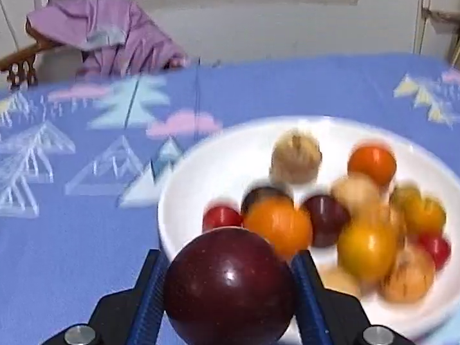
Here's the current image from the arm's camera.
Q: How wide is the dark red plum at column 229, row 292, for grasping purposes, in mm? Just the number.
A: 37
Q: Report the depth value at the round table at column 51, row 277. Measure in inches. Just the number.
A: 10.8
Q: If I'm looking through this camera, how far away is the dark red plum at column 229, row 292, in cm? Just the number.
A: 10.0
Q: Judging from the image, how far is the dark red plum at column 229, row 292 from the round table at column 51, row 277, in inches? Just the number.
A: 8.9
